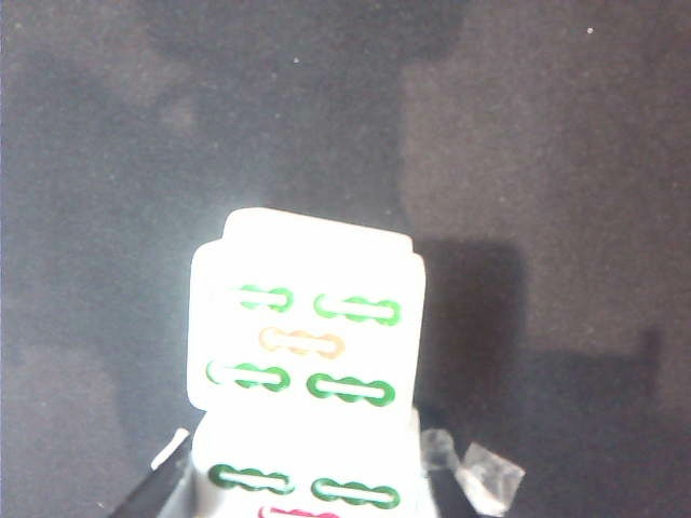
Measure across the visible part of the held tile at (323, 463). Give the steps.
Real size ≈ 4.4 cm
Endpoints: (192, 463), (419, 463)
Size in pixels = 419 − 192 = 227 px
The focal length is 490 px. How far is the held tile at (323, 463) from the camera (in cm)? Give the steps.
Depth = focal length × real size ÷ size in pixels = 490 × 4.4 ÷ 227 = 9.5 cm
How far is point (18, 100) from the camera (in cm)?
13.6
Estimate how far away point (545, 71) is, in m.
0.12
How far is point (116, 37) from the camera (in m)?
0.13
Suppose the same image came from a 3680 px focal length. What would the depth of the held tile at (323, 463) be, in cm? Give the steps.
Depth = focal length × real size ÷ size in pixels = 3680 × 4.4 ÷ 227 = 71.3 cm
